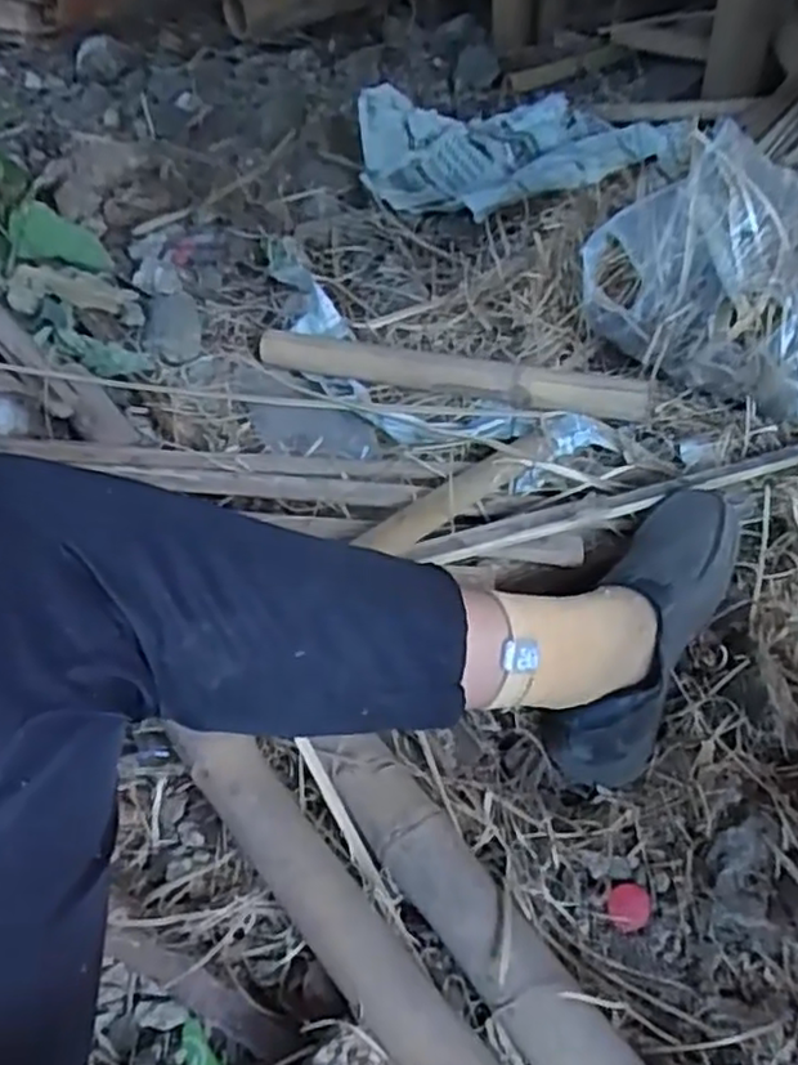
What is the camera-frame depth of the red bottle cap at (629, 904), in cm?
58.5
